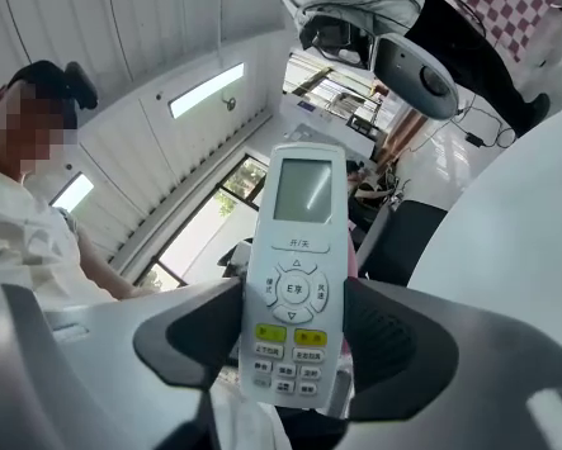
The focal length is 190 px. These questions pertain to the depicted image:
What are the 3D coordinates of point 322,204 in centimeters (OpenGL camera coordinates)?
(2.2, 1.0, -9.9)

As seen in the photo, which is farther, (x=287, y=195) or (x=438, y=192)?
(x=438, y=192)

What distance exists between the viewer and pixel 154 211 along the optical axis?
9.388 feet

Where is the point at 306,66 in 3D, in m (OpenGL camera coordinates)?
(0.670, 4.442, -4.218)

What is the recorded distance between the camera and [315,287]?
0.092 metres

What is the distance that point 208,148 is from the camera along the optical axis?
3234mm

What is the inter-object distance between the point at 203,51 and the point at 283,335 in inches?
109.42

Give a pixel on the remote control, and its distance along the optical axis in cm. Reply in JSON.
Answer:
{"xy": [293, 271], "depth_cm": 9.5}

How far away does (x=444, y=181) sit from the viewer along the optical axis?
131.1cm

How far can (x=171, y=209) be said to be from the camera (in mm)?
2952

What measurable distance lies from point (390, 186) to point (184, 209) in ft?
10.692

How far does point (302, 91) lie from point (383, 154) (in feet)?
9.464

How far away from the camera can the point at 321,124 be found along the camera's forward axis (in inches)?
145.43

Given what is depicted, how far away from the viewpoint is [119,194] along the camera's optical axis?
6.835 ft

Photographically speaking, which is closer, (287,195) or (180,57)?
(287,195)

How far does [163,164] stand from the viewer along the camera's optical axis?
8.135 ft

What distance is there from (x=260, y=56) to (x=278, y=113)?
1551mm

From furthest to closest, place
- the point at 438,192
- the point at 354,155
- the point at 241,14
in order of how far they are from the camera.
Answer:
1. the point at 354,155
2. the point at 241,14
3. the point at 438,192
